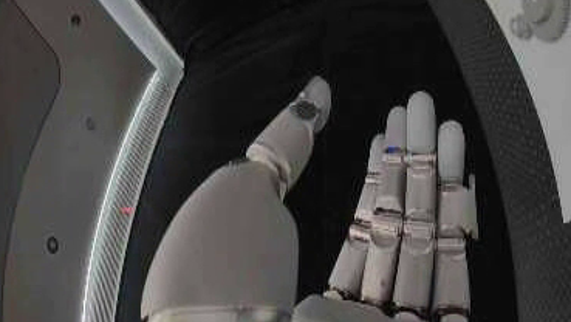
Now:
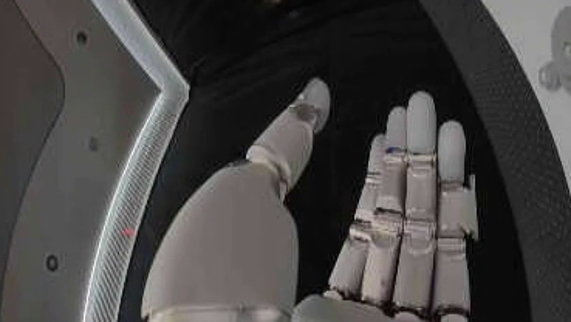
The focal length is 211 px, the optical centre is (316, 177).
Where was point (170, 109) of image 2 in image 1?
[166, 85]
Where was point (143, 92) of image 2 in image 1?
[138, 69]
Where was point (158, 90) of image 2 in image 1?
[153, 67]
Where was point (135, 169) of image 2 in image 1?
[132, 147]
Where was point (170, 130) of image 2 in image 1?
[167, 105]
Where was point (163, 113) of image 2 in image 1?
[158, 90]
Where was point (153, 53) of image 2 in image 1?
[148, 31]
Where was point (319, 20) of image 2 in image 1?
out of view
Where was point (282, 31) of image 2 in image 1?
[277, 5]
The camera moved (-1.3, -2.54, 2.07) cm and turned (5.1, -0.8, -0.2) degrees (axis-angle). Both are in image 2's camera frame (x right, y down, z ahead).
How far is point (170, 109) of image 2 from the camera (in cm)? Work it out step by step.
In image 1: (166, 85)
Lens distortion: too large to triangulate
Depth by eye ≈ 145.9 cm
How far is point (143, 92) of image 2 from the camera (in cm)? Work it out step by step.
In image 1: (138, 69)
Lens distortion: too large to triangulate
Depth by eye ≈ 128.3 cm
